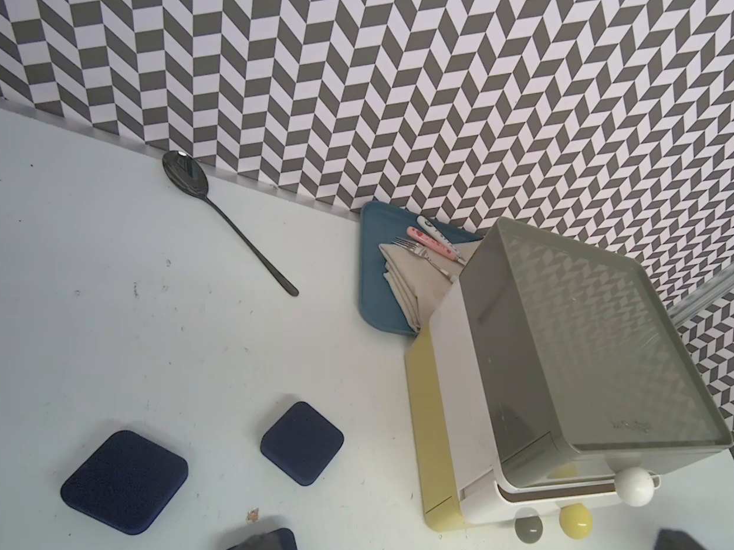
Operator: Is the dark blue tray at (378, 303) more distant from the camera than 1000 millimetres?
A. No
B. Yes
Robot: A. No
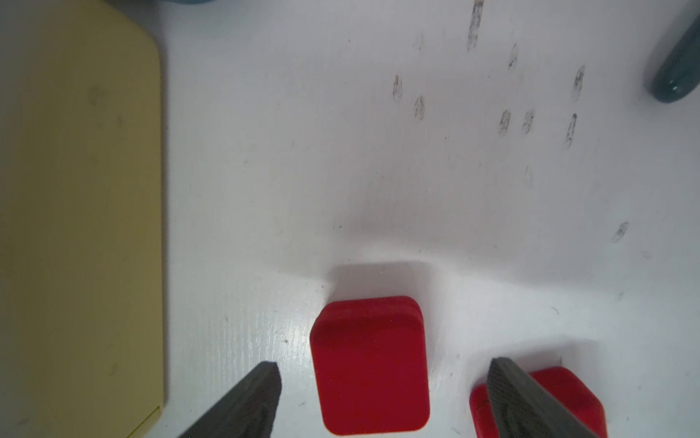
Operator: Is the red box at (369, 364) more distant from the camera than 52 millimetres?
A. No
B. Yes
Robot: B. Yes
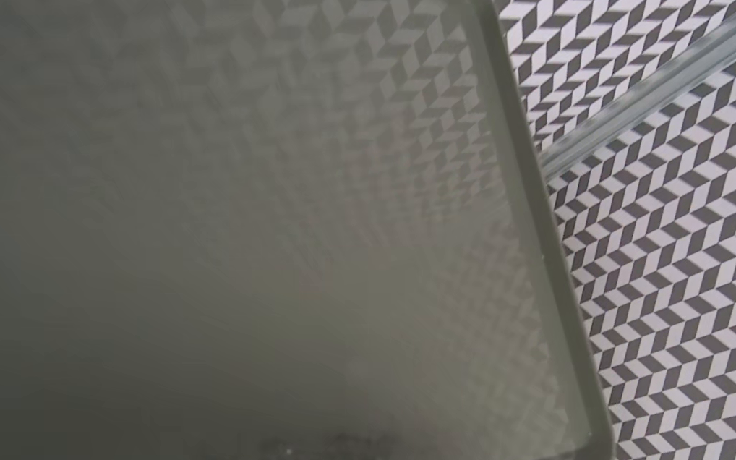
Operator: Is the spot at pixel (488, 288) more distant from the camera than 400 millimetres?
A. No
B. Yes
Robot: A. No
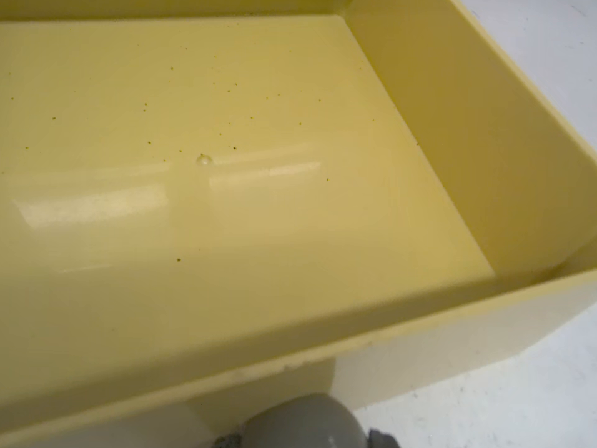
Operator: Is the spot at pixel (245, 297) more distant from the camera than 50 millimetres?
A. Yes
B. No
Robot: A. Yes
